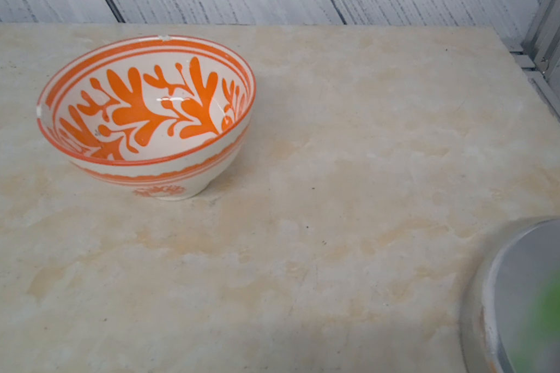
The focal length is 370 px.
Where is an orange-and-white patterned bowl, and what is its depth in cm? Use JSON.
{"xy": [144, 110], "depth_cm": 23.7}
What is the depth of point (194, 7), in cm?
37.2
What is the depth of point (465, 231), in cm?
22.9
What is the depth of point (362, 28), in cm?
38.0
